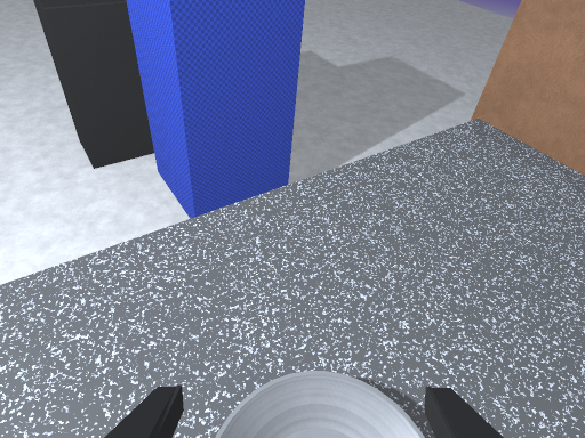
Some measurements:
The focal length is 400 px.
[request] The spot at pixel (434, 370) — left of the gripper or not?
[reply] no
[request] Would the gripper still be short of the spot at pixel (434, 370) after advancing 8.9 in in the direction it points?
[reply] no
[request] which way to nudge the arm for the spot at pixel (557, 340), left or right
[reply] Horizontally, the spot at pixel (557, 340) is offset from the gripper to the right.
[request] How far off is the spot at pixel (583, 340) from the hand's fingertips?
[reply] The spot at pixel (583, 340) is located 13 in from the end effector's fingertips.
[request] Distance the end effector must still advance to draw even with the spot at pixel (557, 340)?
[reply] Only counting the approach direction, the spot at pixel (557, 340) is forward of the fingertip plane by 8 in.
